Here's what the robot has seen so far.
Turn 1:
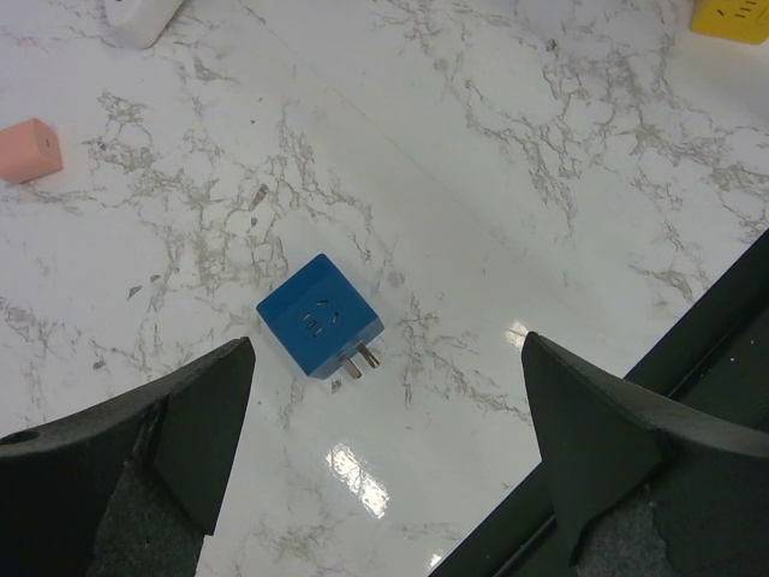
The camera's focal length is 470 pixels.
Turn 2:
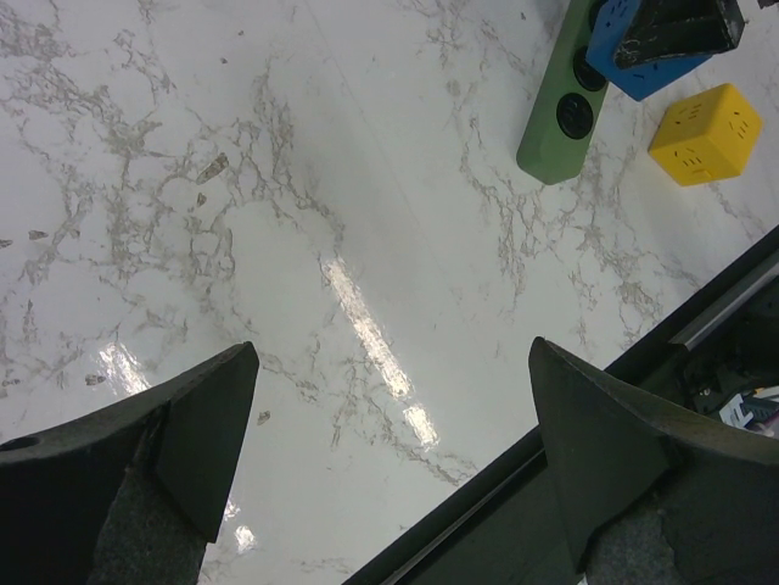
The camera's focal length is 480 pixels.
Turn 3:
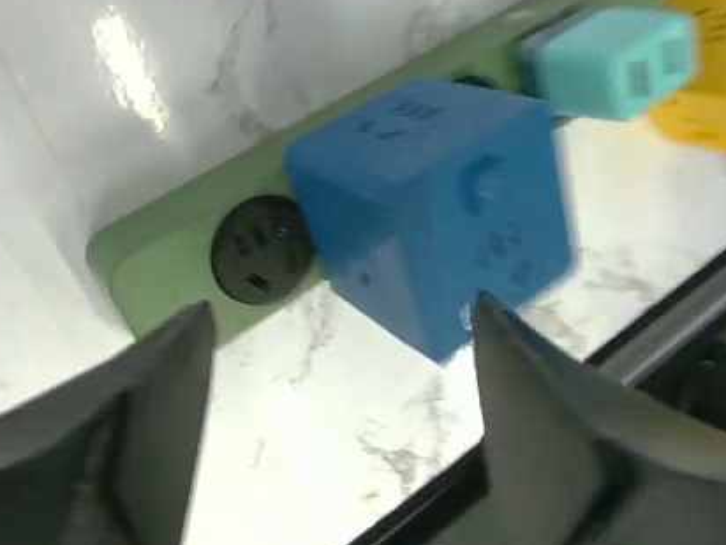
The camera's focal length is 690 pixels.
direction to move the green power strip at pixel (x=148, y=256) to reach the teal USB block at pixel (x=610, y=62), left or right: right
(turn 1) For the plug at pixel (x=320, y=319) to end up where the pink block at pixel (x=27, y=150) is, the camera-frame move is 255 mm left, 133 mm up and 82 mm forward.
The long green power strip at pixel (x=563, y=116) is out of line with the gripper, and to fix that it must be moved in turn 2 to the left.
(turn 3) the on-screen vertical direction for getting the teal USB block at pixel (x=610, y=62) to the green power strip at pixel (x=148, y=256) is down
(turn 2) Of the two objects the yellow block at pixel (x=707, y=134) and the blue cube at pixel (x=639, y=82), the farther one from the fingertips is the yellow block.
